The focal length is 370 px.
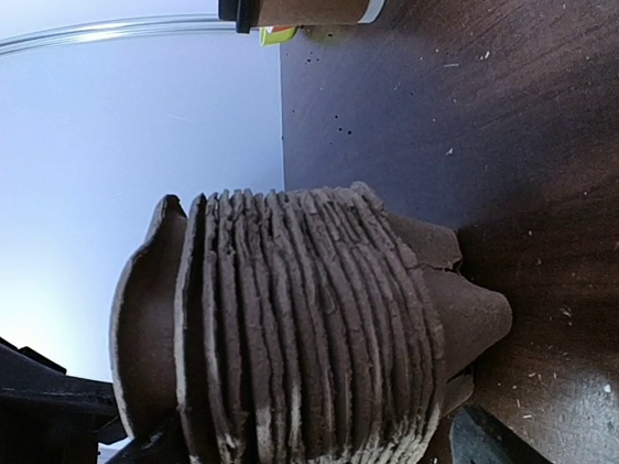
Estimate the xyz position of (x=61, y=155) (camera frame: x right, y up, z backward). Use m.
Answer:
(-0.492, 0.149, -0.618)

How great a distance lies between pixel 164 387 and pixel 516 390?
0.392 feet

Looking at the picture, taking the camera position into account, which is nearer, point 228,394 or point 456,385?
point 228,394

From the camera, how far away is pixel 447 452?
79 millimetres

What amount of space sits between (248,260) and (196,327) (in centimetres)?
2.2

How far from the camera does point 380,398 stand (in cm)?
8.3

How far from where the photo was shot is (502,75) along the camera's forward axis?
11.7cm

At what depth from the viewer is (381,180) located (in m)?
0.237

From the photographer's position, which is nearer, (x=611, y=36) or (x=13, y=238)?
(x=611, y=36)

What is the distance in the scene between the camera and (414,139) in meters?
0.190

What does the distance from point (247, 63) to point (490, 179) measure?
2.253 feet

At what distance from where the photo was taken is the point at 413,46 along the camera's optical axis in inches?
7.12

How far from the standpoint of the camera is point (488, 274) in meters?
0.136

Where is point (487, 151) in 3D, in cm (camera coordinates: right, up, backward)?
(6.9, 3.1, -13.2)

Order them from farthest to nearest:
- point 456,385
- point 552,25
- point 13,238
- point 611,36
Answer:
point 13,238
point 456,385
point 552,25
point 611,36

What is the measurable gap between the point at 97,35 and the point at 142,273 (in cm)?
79.3

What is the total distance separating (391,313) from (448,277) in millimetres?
41

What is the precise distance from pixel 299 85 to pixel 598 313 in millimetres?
472

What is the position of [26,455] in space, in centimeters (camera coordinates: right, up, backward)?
(-11.7, -9.2, -10.4)

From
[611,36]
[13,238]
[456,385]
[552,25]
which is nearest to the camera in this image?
[611,36]

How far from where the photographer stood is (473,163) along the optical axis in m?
0.142

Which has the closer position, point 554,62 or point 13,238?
point 554,62

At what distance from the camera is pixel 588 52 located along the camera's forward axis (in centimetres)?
7.8
